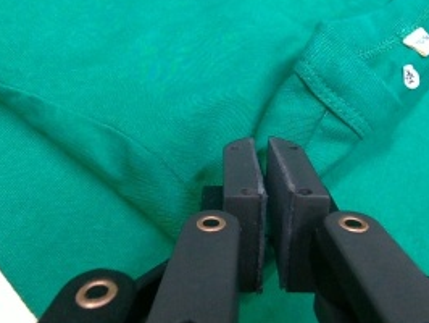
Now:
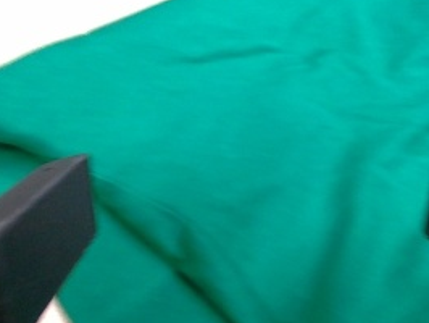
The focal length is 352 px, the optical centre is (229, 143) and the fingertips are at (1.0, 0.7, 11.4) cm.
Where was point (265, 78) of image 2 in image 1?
out of view
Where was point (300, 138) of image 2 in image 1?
[263, 48]
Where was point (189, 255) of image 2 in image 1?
[130, 174]
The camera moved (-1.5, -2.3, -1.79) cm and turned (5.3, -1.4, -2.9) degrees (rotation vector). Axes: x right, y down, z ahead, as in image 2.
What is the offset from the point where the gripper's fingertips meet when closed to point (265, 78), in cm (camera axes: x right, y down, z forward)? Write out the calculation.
Match in image 1: out of view, so can't triangulate
Depth by eye ≈ 19.3 cm
Right of the camera = (x − centre x) × depth / focal length = (265 − 229) × 19.3 / 352 = 2.0 cm
Down from the camera = (y − centre y) × depth / focal length = (78 − 143) × 19.3 / 352 = -3.6 cm
Offset = (right, down, depth) − fingertips = (2.0, -3.6, 19.3) − (1.0, 0.7, 11.4) = (1.0, -4.3, 7.9) cm
Is that point where the fingertips would close? no
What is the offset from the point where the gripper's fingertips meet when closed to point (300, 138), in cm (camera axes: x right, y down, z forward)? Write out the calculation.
Match in image 1: (263, 48)
Lens distortion: small
Corrected for the turn = (263, 48) rotated by (-5.3, 1.4, 2.9) degrees = (275, 84)
Disparity in y = 84 − 138 = -54 px
Pixels from centre = 84 − 143 = -59 px
Depth = (focal length × move down − pixels from centre × move ahead) / disparity = (352 × (-2.3) − (-59) × (-1.79)) / (-54) = (-809.6 − 105.61) / (-54) = -915.21 / (-54) = 16.9 cm
Right of the camera = (x − centre x) × depth / focal length = (300 − 229) × 16.9 / 352 = 3.4 cm
Down from the camera = (y − centre y) × depth / focal length = (138 − 143) × 16.9 / 352 = -0.2 cm
Offset = (right, down, depth) − fingertips = (3.4, -0.2, 16.9) − (1.0, 0.7, 11.4) = (2.4, -0.9, 5.5) cm
Is that point where the fingertips would close? no
